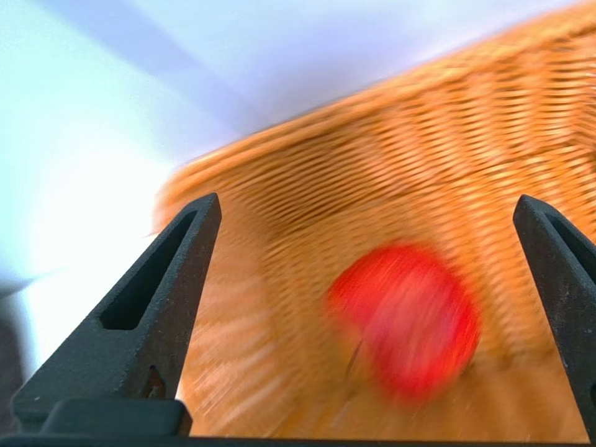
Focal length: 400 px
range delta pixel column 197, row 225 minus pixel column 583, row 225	-0.127 metres.
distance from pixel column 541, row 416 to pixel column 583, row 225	0.120 metres.
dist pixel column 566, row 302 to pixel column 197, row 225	0.091 metres.
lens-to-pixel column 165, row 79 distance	0.194 metres.
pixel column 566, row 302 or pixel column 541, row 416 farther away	Pixel column 541, row 416.
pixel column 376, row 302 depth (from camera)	0.205 metres.
